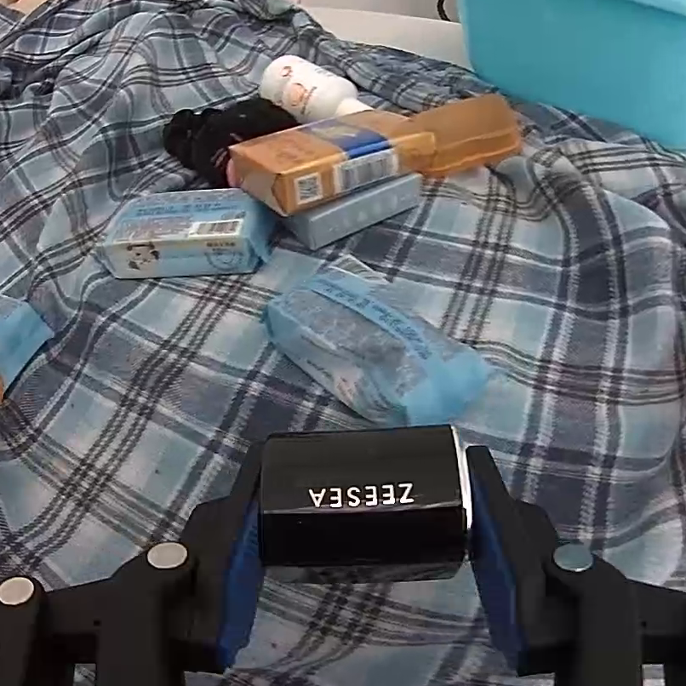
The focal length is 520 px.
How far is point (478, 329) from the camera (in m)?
0.20
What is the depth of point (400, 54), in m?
0.41
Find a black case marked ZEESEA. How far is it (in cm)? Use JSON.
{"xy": [361, 505], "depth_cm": 9.3}
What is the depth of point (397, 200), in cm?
24.9
